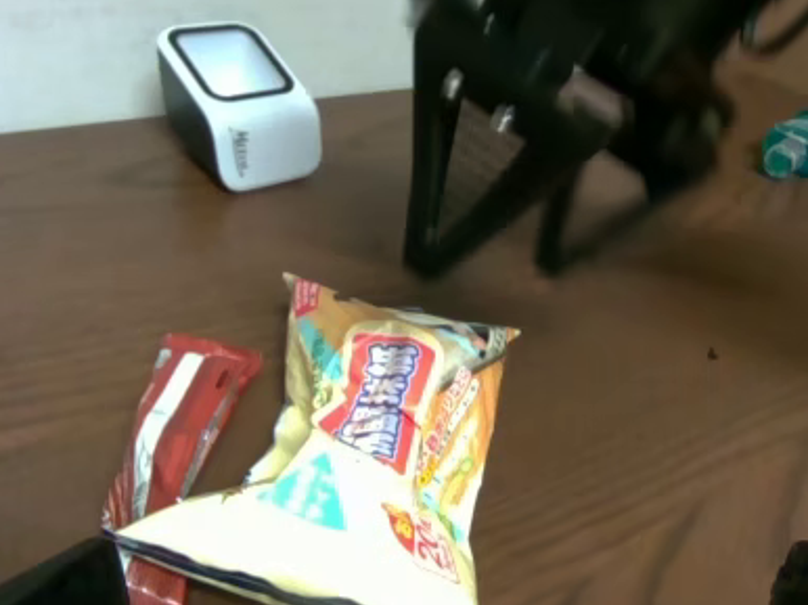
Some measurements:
From fingertips to the packet at 335,539, what's the distance, in mm? Just the number.
145
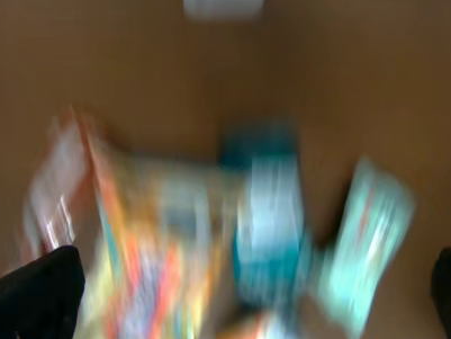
From fingertips to the green packet at 350,266, what's the distance, in mm? Just the number.
282
